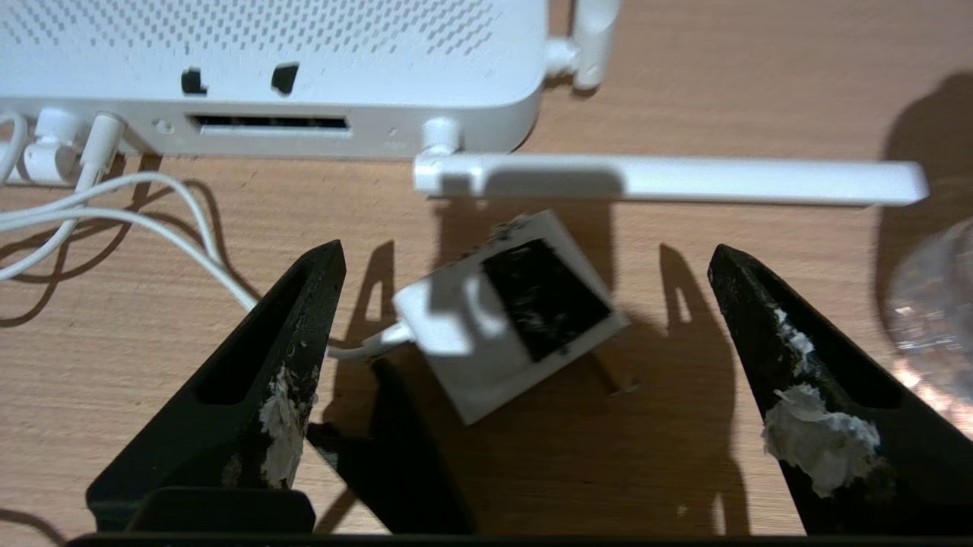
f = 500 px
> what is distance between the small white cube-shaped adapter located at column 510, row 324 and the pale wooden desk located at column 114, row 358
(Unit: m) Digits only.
0.132
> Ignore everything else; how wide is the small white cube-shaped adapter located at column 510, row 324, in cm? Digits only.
5.5
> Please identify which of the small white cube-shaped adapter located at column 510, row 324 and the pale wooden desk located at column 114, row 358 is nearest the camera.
small white cube-shaped adapter
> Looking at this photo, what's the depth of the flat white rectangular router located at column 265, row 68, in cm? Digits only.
15.4
